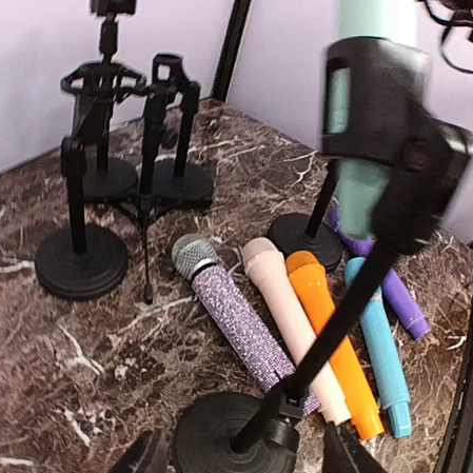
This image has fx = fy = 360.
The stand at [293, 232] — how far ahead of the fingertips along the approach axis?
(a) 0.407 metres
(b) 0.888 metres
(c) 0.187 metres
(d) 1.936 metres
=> (a)
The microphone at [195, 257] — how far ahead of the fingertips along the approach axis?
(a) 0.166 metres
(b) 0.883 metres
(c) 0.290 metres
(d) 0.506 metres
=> (c)
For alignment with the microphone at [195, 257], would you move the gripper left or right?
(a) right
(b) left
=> (b)
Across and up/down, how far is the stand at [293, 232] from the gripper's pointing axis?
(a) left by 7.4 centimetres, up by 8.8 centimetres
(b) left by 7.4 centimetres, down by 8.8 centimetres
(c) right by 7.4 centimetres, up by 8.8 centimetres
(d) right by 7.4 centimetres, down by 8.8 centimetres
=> (d)
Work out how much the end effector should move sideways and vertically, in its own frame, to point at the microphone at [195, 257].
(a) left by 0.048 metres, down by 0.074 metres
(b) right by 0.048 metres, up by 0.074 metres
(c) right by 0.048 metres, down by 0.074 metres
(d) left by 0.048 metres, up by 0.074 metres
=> (a)
